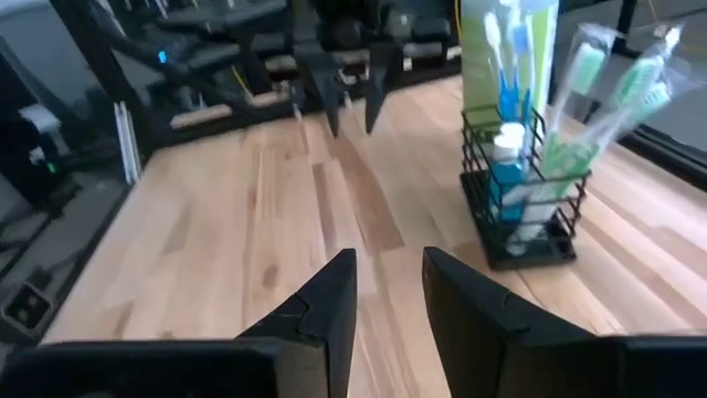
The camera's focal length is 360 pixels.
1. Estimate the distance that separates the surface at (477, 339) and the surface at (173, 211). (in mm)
559 mm
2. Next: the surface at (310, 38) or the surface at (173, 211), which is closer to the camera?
the surface at (310, 38)
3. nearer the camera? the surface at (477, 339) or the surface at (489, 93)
the surface at (477, 339)
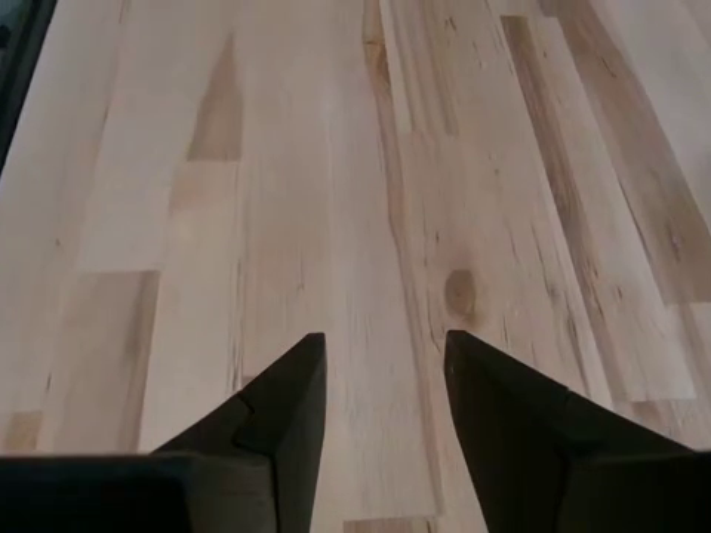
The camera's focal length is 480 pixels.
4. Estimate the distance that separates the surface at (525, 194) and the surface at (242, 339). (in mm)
180 mm
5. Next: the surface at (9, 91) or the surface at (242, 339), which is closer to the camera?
the surface at (242, 339)
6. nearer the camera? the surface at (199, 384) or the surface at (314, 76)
the surface at (199, 384)
